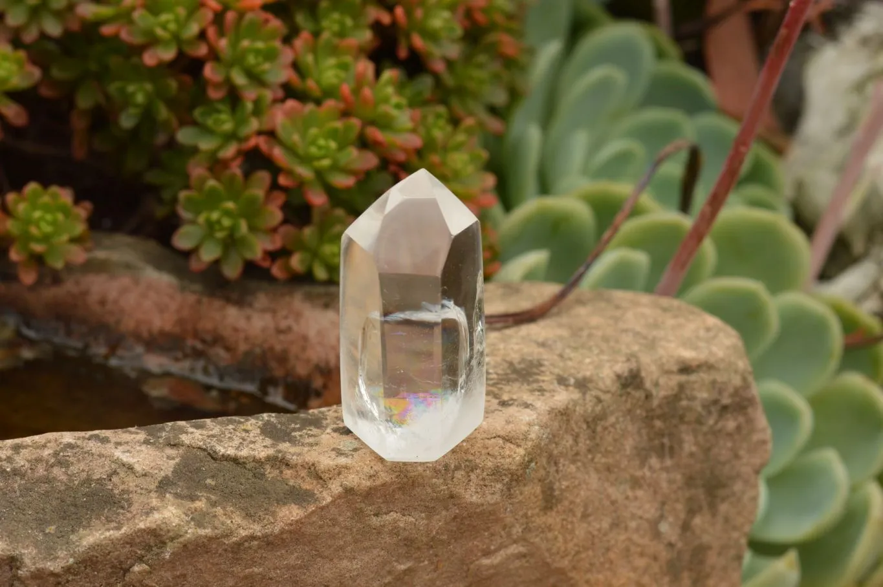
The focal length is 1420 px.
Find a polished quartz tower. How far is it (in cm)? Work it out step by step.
Position in the image: (411, 323)
Opposite edges: (411, 461), (416, 172)
Span in the image = sqrt((416 - 411)^2 + (461 - 172)^2) = 289 px
Physical span ≈ 5.7 cm
Distance = focal length * physical span / span in the image = 1420 * 5.7 / 289 = 28.0 cm
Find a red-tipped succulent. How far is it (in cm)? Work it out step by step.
Position in the image: (316, 149)
Opposite edges: (270, 116), (359, 178)
Span in the image = sqrt((359 - 270)^2 + (178 - 116)^2) = 108 px
Physical span ≈ 2.7 cm
Distance = focal length * physical span / span in the image = 1420 * 2.7 / 108 = 35.5 cm
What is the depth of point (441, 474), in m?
0.291
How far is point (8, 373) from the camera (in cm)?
34.9
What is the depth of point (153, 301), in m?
0.366
